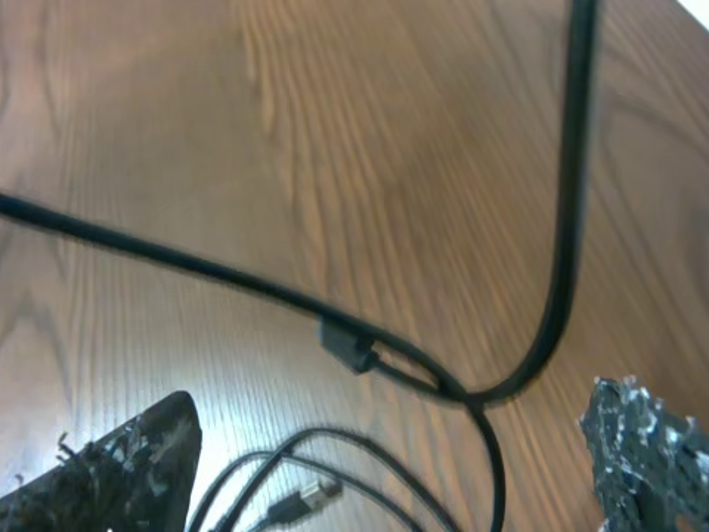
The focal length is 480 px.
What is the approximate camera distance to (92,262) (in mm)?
378

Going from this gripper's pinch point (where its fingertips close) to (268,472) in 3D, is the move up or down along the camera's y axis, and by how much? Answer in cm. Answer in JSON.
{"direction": "down", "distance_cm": 8.9}

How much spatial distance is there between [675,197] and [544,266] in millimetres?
102

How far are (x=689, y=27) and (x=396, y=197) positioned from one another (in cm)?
27.0

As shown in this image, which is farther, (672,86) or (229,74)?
(229,74)

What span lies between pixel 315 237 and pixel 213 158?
0.120 meters

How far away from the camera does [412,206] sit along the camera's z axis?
343mm

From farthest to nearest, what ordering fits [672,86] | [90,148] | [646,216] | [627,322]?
[90,148] → [672,86] → [646,216] → [627,322]

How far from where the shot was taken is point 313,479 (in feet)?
0.924

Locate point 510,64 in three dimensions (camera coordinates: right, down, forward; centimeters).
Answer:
(12.6, -16.3, 37.8)

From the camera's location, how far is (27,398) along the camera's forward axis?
34.1 centimetres

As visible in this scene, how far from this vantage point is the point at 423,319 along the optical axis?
0.307 meters

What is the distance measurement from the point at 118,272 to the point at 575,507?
34.2 centimetres

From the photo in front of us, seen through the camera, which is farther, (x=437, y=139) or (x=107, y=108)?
(x=107, y=108)

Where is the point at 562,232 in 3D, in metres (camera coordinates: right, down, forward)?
(0.138, -0.022, 0.311)

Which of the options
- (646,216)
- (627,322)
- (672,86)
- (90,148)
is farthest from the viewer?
(90,148)

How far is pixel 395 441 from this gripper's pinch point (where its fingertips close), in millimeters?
199

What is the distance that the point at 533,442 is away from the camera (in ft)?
0.871

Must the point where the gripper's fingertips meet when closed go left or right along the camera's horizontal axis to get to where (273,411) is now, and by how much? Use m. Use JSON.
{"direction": "left", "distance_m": 0.055}

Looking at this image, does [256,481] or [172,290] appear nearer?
[256,481]

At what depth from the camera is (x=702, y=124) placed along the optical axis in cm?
32.3

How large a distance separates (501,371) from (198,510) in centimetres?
19.8

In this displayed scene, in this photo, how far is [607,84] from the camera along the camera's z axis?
352 millimetres

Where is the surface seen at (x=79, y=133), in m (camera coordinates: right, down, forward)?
(-0.247, -0.119, 0.441)

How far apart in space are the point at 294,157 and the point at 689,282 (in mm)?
288

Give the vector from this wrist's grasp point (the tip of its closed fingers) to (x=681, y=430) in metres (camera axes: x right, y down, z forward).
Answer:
(0.043, -0.010, -0.027)

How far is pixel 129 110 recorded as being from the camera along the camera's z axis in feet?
1.448
